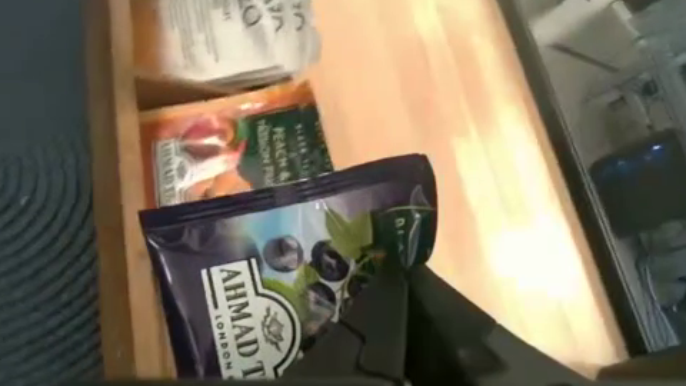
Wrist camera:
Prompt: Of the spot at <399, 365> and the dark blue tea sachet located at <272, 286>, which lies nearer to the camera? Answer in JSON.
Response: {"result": "spot at <399, 365>"}

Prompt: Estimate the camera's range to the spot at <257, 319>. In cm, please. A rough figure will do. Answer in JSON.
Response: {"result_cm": 10}

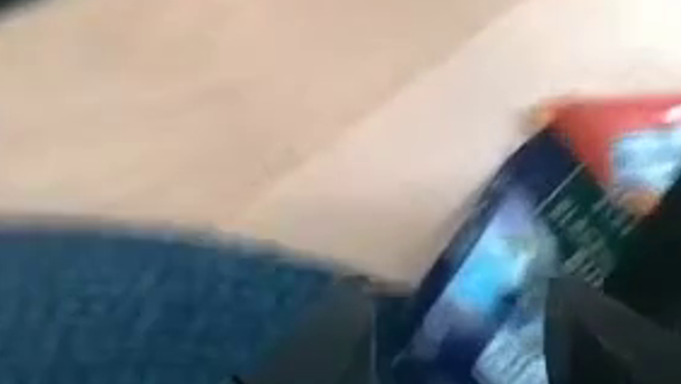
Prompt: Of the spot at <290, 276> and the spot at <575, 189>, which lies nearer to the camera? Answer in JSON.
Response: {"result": "spot at <290, 276>"}

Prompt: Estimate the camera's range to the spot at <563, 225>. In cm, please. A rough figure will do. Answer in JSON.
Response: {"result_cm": 17}

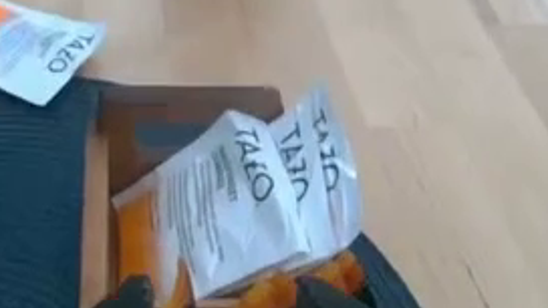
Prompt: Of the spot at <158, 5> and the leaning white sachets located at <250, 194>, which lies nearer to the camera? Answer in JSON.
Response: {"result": "leaning white sachets located at <250, 194>"}

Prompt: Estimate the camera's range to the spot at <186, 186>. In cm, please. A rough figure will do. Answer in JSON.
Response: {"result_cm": 25}

